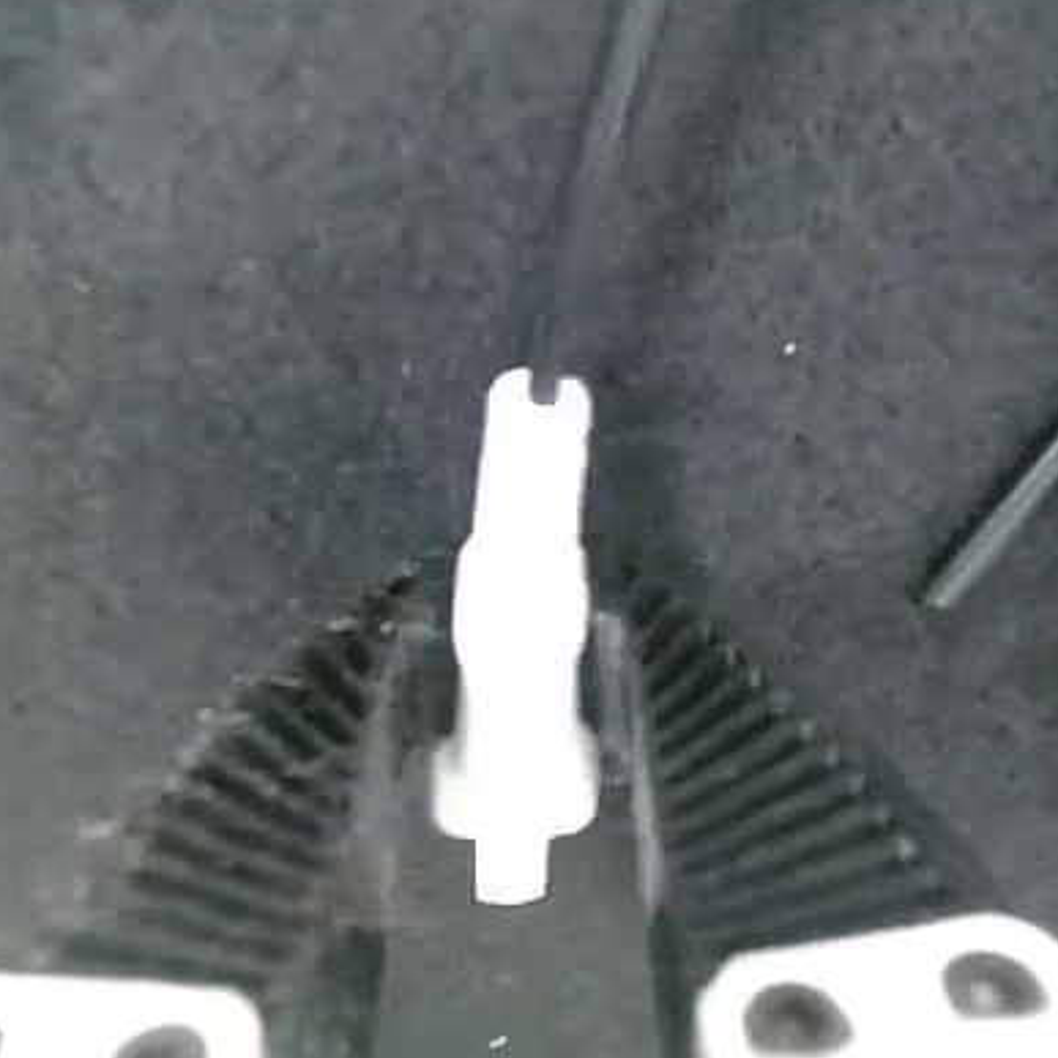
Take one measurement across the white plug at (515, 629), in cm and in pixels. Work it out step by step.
Actual size ≈ 5.0 cm
Edges: (515, 370), (515, 903)
Size in the image = 903 - 370 = 533 px
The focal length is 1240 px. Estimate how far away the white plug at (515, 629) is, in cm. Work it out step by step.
Distance = focal length · actual size / size in the image = 1240 · 5.0 / 533 = 11.6 cm
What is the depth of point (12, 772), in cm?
12.9
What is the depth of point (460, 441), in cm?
11.4
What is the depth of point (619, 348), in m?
0.11
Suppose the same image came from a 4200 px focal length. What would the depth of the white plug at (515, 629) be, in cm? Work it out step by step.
Distance = focal length · actual size / size in the image = 4200 · 5.0 / 533 = 39.4 cm
